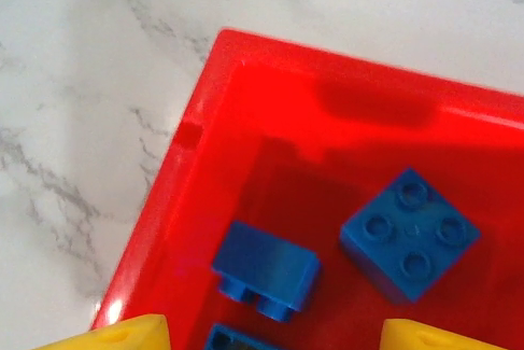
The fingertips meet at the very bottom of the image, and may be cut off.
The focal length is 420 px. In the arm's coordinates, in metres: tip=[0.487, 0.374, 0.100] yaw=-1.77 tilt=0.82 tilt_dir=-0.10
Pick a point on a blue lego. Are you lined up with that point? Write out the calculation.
Blue lego: pixel (408, 236)
Spot straight below the gripper: (298, 342)
Offset right in the image ~ 0.038 m
Offset up in the image ~ 0.031 m
Image right, in the arm's axes = (cos(yaw), sin(yaw)) = (cos(-1.77), sin(-1.77)) = (-0.198, -0.980)
Image up, in the arm's axes = (-sin(yaw), cos(yaw)) = (0.980, -0.198)
Move = offset right * image right + offset up * image up = 0.038 * (-0.198, -0.980) + 0.031 * (0.980, -0.198) = (0.023, -0.043) m
Goal = tip + move = (0.487, 0.374) + (0.023, -0.043) = (0.510, 0.331) m
Distance to move = sqrt(0.023**2 + (-0.043)**2) = 0.049 m
Lined up (within 0.02 m)? 0.049 >= 0.02, so no
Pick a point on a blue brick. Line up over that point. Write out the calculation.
Blue brick: pixel (255, 263)
Spot straight below the gripper: (298, 342)
Offset right in the image ~ -0.012 m
Offset up in the image ~ 0.025 m
Image right, in the arm's axes = (cos(yaw), sin(yaw)) = (cos(-1.77), sin(-1.77)) = (-0.198, -0.980)
Image up, in the arm's axes = (-sin(yaw), cos(yaw)) = (0.980, -0.198)
Move = offset right * image right + offset up * image up = -0.012 * (-0.198, -0.980) + 0.025 * (0.980, -0.198) = (0.027, 0.007) m
Goal = tip + move = (0.487, 0.374) + (0.027, 0.007) = (0.514, 0.381) m
Distance to move = sqrt(0.027**2 + 0.007**2) = 0.028 m
Already lined up (within 0.02 m)? 0.028 >= 0.02, so no
